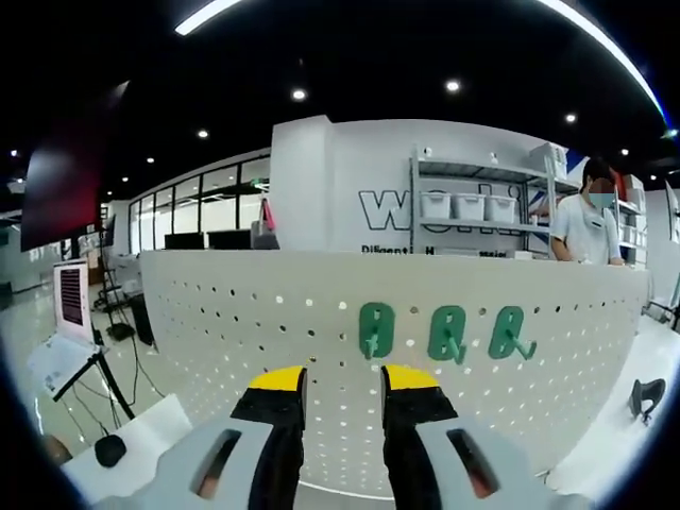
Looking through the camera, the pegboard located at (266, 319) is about 18.1 cm away.
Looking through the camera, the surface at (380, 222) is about 249.6 cm away.
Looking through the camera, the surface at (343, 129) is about 247.4 cm away.
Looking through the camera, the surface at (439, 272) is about 14.0 cm away.
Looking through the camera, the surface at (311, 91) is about 219.0 cm away.
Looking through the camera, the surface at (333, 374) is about 17.3 cm away.
